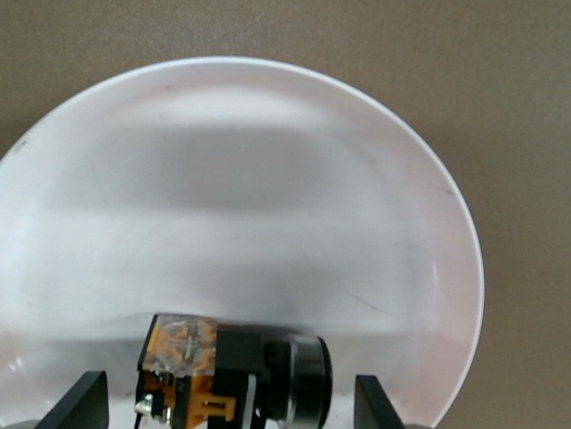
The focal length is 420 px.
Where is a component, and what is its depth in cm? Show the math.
Position in the image: (232, 377)
Opposite edges: (139, 372), (331, 392)
Size in pixels = √((331 − 139)² + (392 − 372)²) = 193 px
True size ≈ 6.6 cm
Distance from the camera = focal length × true size / size in pixels = 420 × 6.6 / 193 = 14.4 cm
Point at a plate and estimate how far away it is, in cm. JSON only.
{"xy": [236, 188], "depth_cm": 15.2}
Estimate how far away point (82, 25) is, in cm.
13.5
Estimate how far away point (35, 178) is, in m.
0.137
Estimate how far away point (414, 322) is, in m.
0.171
